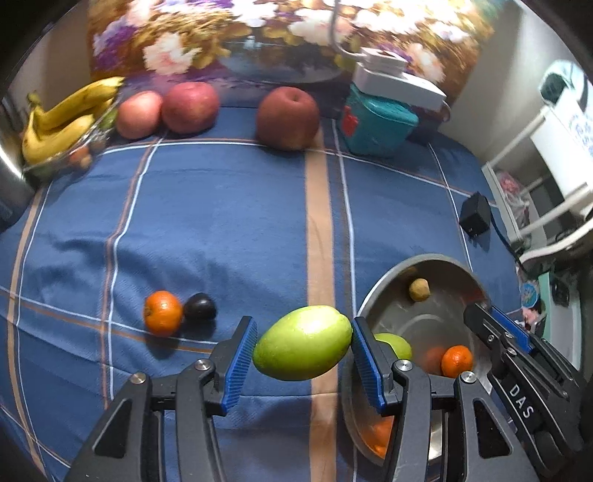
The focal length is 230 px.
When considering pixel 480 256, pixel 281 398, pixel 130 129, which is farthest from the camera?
pixel 480 256

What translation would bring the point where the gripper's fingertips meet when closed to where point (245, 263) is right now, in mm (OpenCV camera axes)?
(-48, -33, 70)

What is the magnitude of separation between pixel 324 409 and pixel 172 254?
200 millimetres

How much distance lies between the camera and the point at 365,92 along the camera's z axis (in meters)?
0.205

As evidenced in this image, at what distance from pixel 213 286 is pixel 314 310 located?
4.61 inches

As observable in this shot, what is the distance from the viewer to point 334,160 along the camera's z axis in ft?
0.872

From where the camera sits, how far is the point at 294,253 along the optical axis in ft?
0.698

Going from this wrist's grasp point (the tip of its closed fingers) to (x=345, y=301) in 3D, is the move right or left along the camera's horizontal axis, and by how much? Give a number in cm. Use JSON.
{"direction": "right", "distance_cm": 4.3}

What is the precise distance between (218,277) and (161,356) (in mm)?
92

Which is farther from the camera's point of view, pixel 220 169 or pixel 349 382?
pixel 220 169

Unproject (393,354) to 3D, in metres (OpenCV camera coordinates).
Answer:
(0.037, 0.037, 0.081)

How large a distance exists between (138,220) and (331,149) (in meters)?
0.248

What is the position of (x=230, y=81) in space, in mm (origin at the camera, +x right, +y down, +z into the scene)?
(-98, -252, 235)

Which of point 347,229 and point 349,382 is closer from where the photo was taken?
point 349,382

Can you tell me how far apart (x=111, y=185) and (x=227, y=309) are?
0.705ft

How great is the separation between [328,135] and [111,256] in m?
0.311

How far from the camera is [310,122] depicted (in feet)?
0.734

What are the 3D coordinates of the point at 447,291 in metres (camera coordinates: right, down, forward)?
(0.182, 0.038, 0.237)

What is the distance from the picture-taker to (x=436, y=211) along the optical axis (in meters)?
0.284

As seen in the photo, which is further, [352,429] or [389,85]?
[389,85]

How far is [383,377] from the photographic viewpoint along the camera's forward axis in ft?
0.217

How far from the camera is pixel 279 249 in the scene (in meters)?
0.211

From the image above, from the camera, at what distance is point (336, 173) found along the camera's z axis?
258mm

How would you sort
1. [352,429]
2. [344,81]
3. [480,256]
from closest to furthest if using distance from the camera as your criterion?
[352,429], [344,81], [480,256]

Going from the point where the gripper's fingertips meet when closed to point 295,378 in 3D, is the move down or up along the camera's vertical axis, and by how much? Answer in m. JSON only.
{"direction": "down", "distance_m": 0.024}

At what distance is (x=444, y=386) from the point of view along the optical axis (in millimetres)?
62

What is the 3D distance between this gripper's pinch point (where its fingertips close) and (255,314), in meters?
0.072
